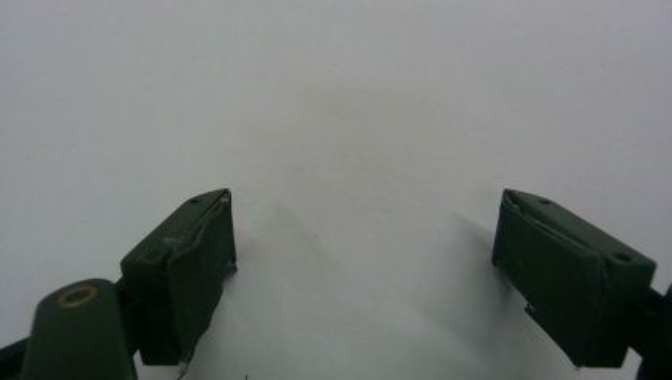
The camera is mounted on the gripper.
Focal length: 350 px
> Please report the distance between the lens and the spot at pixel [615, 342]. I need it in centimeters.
6.5 centimeters
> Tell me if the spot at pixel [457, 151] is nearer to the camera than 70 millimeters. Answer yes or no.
no
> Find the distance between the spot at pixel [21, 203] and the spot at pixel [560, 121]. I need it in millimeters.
221 millimeters
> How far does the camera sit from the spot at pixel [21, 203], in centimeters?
12.5 centimeters
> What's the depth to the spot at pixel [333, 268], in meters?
0.122 meters
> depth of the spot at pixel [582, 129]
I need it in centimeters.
15.3 centimeters
